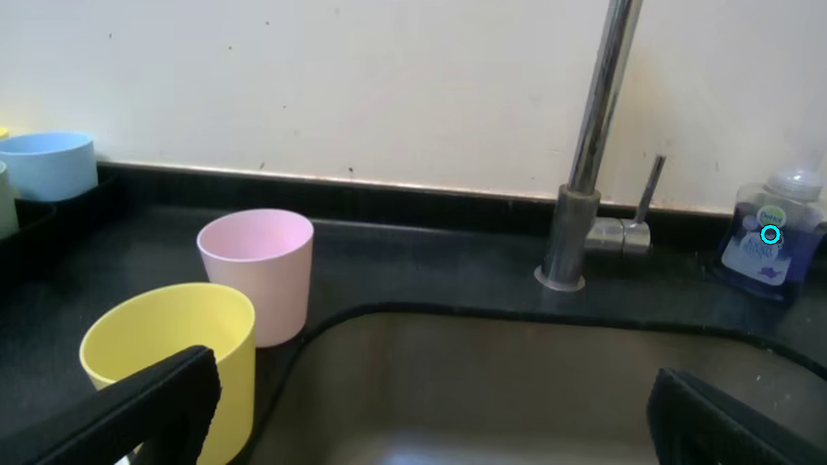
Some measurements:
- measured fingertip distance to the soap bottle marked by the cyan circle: 43.1 centimetres
